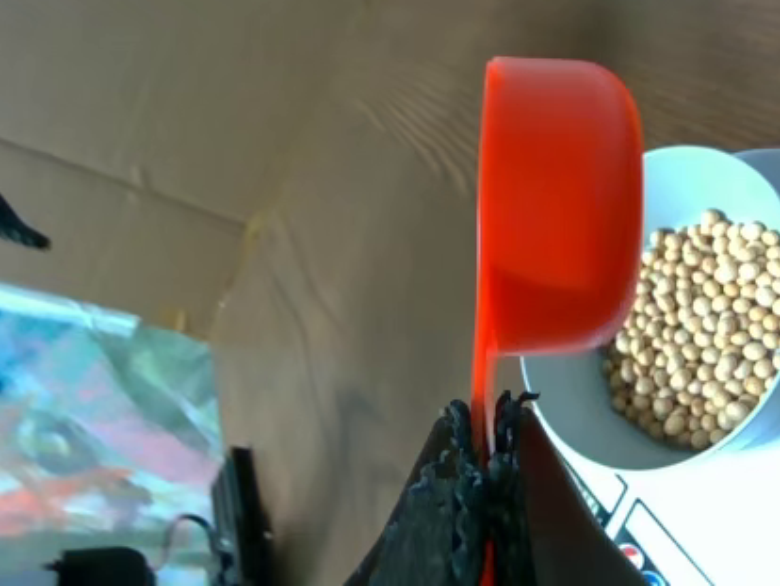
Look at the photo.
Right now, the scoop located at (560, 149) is 0.054m from the gripper tips.
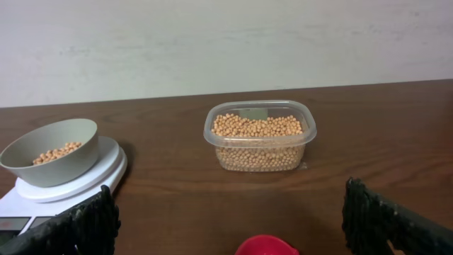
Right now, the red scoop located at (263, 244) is 0.151m from the gripper tips.
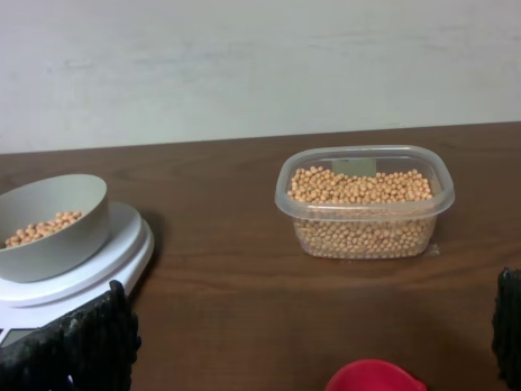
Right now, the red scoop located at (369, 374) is 0.151m from the gripper tips.
